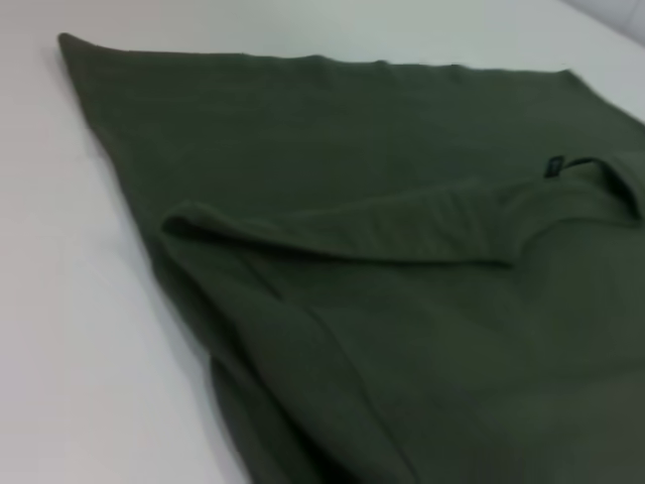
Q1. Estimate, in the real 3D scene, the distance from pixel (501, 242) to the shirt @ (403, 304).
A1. 9.7 centimetres

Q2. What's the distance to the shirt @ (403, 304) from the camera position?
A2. 30.1 centimetres

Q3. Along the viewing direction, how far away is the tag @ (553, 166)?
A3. 45.2 centimetres

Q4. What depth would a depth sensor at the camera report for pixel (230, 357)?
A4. 25.2 centimetres

